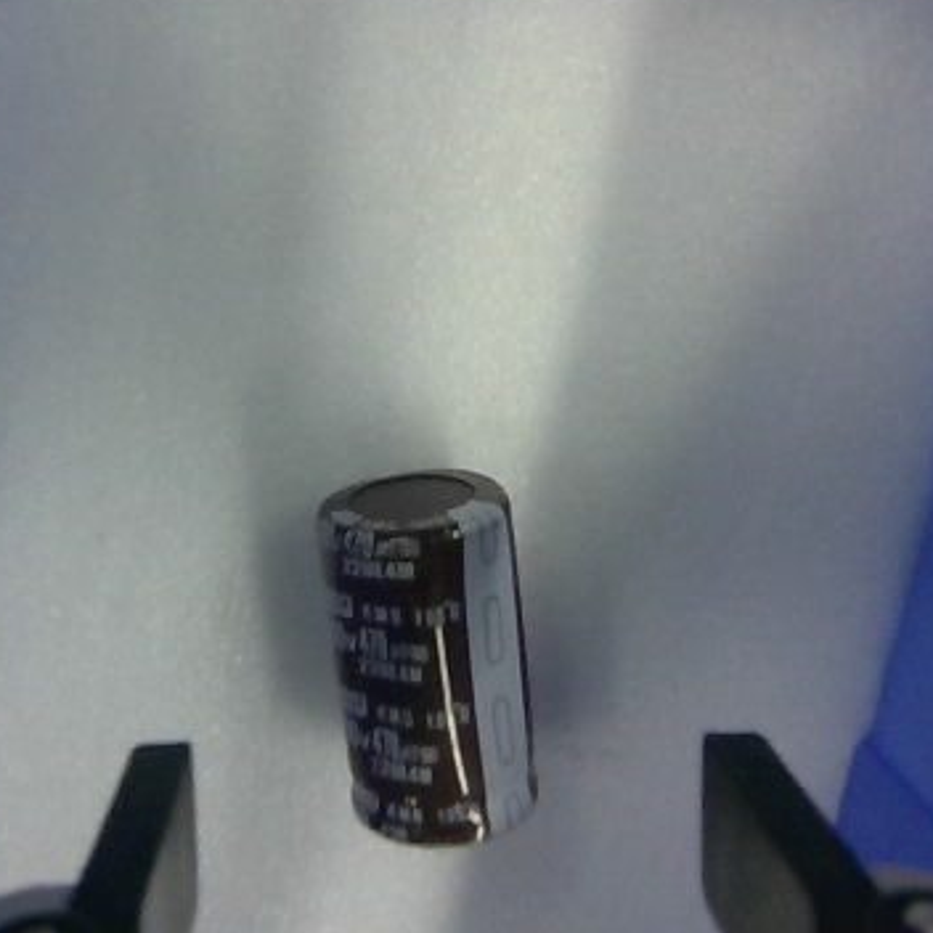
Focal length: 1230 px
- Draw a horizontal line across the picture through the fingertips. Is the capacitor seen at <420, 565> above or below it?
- Above.
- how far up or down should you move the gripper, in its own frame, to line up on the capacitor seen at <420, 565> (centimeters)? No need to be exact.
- Up by 2 centimeters.
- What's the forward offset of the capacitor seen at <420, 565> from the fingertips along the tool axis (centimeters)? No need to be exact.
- Approximately 3 centimeters.
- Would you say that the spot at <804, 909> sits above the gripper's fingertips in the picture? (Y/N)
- N.
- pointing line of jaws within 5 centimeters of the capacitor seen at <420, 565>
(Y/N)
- Y
